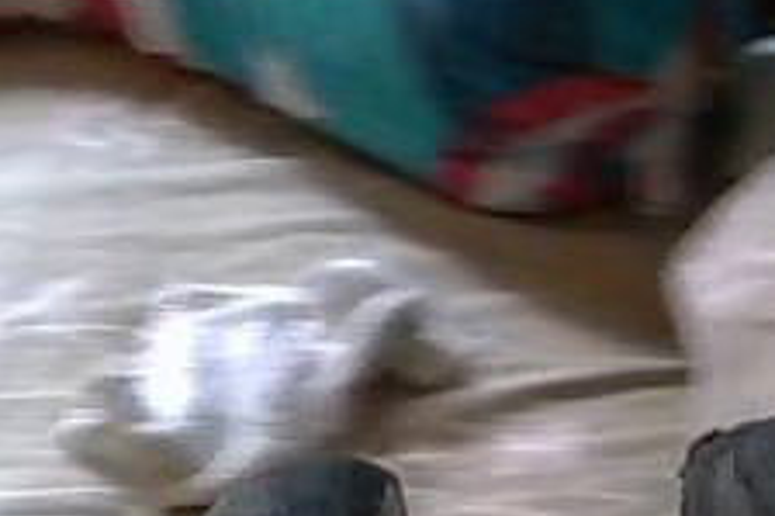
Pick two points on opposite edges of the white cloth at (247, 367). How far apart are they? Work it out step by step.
True span ≈ 18.9 cm
Edge pixels: (69, 452), (416, 288)
Span in pixels = √((416 − 69)² + (452 − 288)²) = 384 px
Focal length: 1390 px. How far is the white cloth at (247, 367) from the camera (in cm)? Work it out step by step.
Distance = focal length × true span / span in pixels = 1390 × 18.9 / 384 = 68.4 cm
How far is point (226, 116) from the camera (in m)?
0.912
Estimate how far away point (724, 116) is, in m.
0.792
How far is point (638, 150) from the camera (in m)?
0.753
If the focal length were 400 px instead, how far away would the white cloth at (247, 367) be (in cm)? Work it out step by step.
Distance = focal length × true span / span in pixels = 400 × 18.9 / 384 = 19.7 cm
